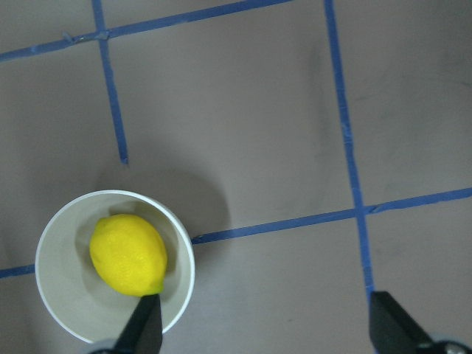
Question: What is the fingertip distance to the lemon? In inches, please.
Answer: About 8.4in straight-line.

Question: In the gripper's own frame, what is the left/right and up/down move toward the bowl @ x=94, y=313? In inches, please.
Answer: It's 6.3in left and 4.1in down in the gripper's frame.

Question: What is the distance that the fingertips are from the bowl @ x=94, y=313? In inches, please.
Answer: The fingertips are 10.4in from the bowl.

